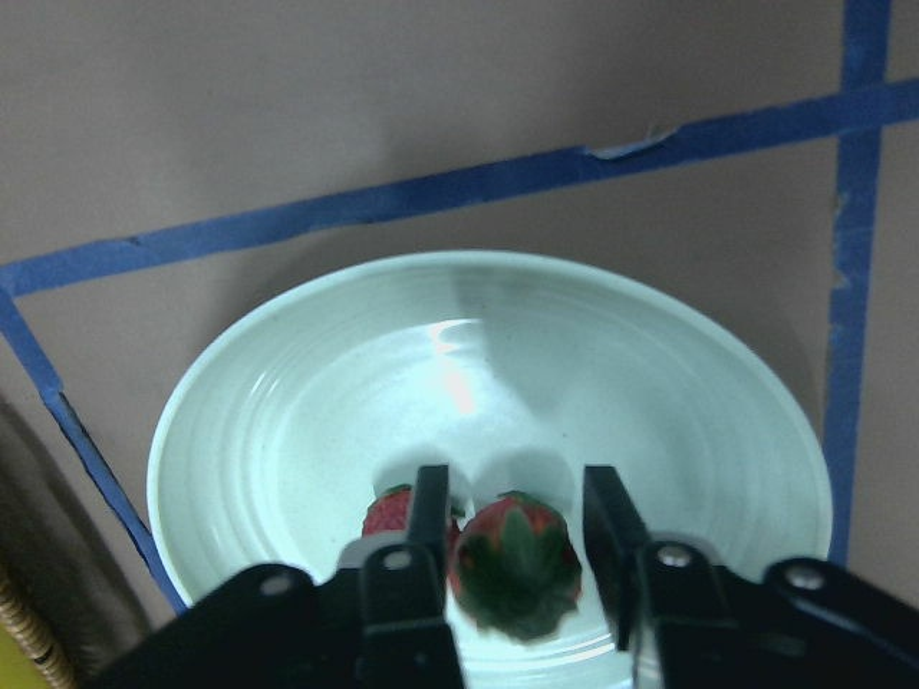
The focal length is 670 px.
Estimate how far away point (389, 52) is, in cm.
15.3
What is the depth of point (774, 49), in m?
0.15
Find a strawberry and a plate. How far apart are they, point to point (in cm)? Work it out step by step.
Strawberry: at (514, 567), depth ≈ 17.4 cm
Plate: at (521, 369), depth ≈ 18.4 cm
Difference across the image ≈ 5.1 cm
Depth difference = 18.4 - 17.4 = 1.0 cm
Total distance = sqrt(difference across the image^2 + depth difference^2) = sqrt(5.1^2 + 1.0^2) = 5.2 cm
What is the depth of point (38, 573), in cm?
25.2
